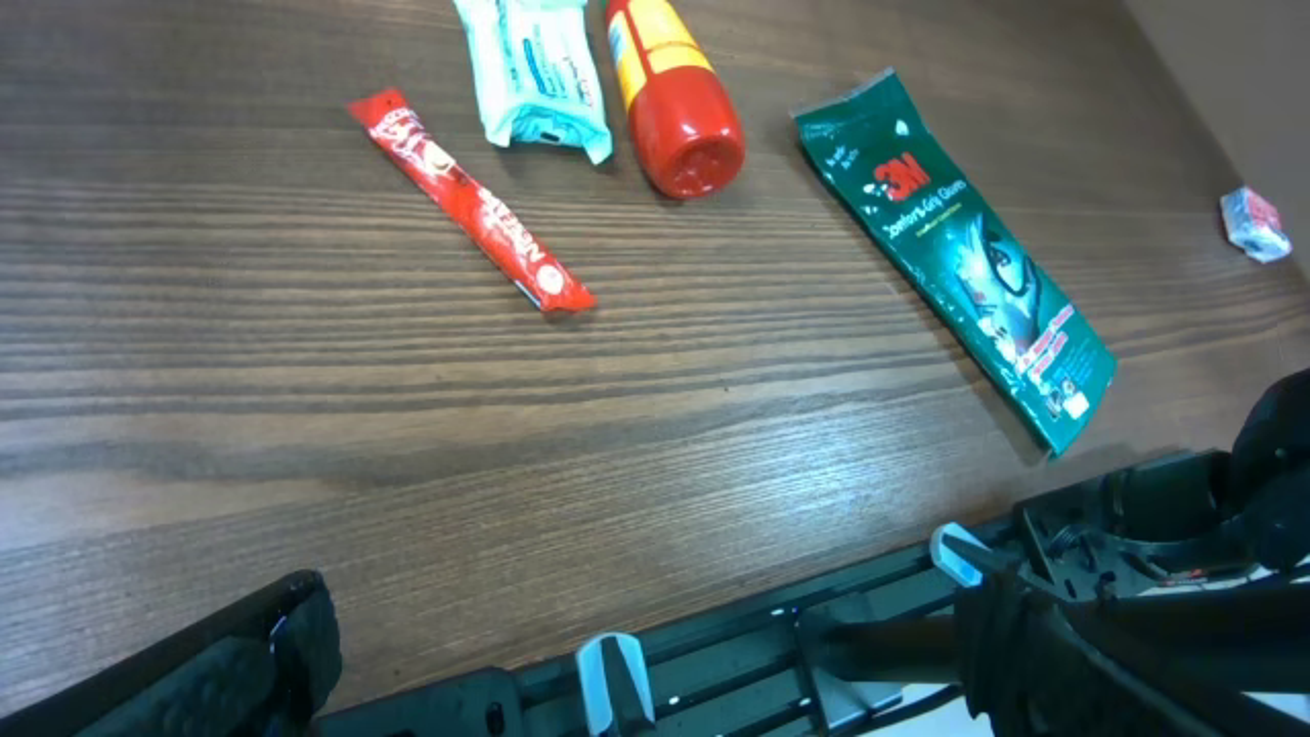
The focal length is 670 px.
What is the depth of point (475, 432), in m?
0.302
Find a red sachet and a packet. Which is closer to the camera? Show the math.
Red sachet: pixel (557, 293), depth ~ 33.0 cm
Packet: pixel (881, 160), depth ~ 47.7 cm
Compare the depths: 33.0 < 47.7
Closer to the camera: red sachet
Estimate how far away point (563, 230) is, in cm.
36.4
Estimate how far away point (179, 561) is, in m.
0.241
